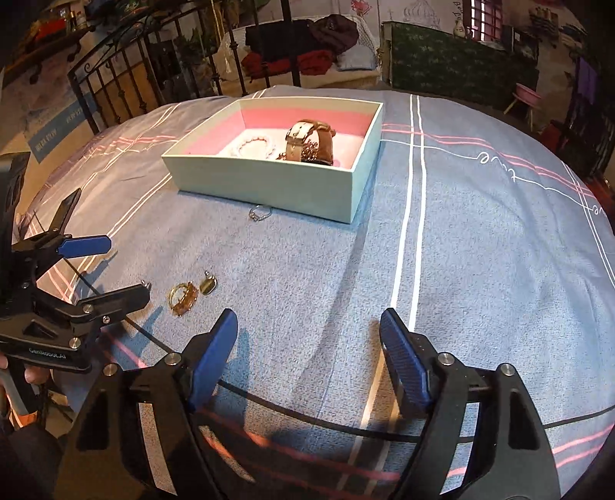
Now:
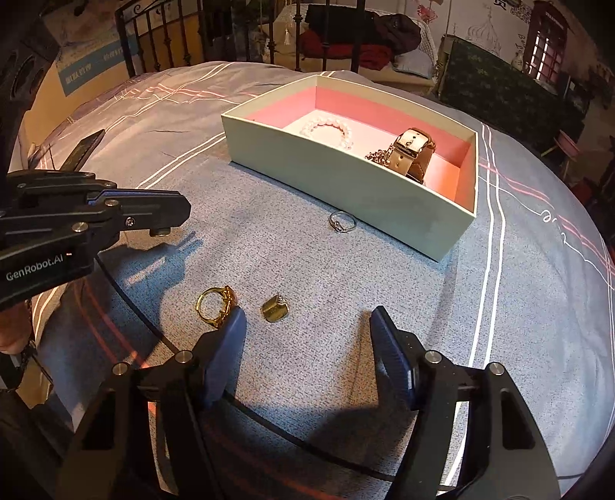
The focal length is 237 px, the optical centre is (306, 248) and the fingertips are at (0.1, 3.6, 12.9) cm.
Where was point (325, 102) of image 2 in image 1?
[254, 121]
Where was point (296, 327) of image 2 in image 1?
[223, 295]
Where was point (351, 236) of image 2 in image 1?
[266, 221]
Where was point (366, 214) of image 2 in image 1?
[278, 202]
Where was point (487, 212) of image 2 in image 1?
[407, 170]
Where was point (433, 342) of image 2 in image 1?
[344, 289]
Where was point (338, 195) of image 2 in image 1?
[254, 193]
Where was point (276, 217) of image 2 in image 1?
[209, 222]
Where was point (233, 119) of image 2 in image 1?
[172, 157]
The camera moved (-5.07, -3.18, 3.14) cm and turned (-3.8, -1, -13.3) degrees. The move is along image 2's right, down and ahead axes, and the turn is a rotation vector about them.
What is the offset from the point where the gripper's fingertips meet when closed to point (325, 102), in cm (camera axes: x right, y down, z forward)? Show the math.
In image 1: (254, 121)
Lens distortion: too large to triangulate
Estimated depth: about 25.5 cm
Right of the camera: about 2.4 cm
Down from the camera: about -18.2 cm
Offset = (right, down, depth) - fingertips = (2.4, -18.2, 25.5) - (0.1, 3.6, 12.9) = (2.3, -21.8, 12.6) cm
Would closing now pinch that exact spot? no
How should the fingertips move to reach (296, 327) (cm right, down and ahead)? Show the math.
In image 1: (223, 295)
Lens distortion: small
Corrected for the turn = (223, 295) rotated by (3.8, 1, 13.3) degrees = (222, 259)
Shift in x = 222 - 296 = -74 px
Pixels from centre = 222 - 306 = -84 px
Depth = (focal length * move right - pixels from centre * move ahead) / shift = (237 * (-5.07) - (-84) * 3.14) / (-74) = (-1201.59 - (-263.76)) / (-74) = -937.83 / (-74) = 12.7 cm
Right of the camera: about -0.6 cm
Down from the camera: about 4.4 cm
Offset = (right, down, depth) - fingertips = (-0.6, 4.4, 12.7) - (0.1, 3.6, 12.9) = (-0.7, 0.8, -0.2) cm
Would closing now pinch that exact spot? yes
